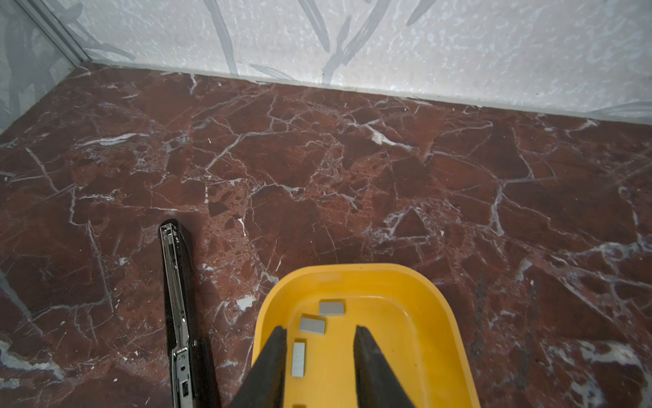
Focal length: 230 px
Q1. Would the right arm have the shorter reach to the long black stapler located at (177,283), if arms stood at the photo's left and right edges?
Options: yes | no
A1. no

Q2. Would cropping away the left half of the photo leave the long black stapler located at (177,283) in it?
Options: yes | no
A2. no

